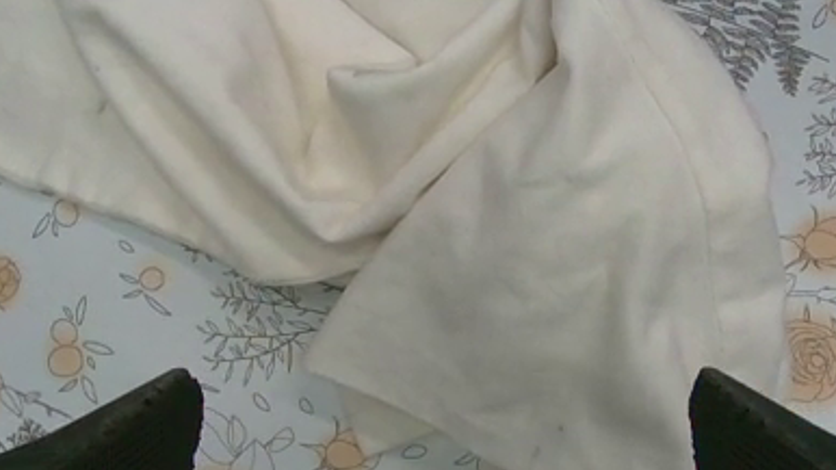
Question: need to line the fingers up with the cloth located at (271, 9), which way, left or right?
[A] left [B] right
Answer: [A] left

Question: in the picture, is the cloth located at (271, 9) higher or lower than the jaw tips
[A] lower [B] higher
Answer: [B] higher

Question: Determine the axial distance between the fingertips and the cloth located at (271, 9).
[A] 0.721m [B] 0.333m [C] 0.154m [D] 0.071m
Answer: [C] 0.154m

